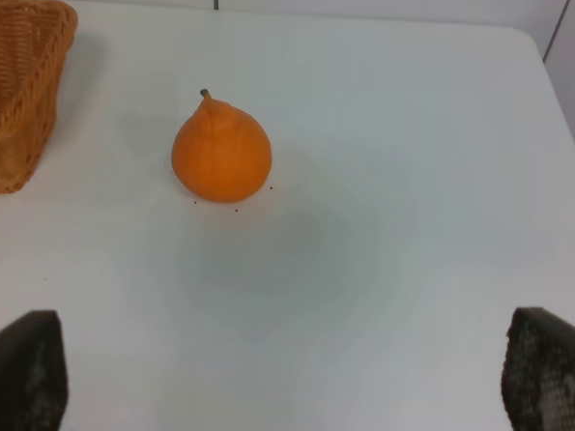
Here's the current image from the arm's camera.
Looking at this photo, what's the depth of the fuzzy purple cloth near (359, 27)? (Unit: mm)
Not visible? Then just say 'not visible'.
not visible
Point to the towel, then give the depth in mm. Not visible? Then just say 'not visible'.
not visible
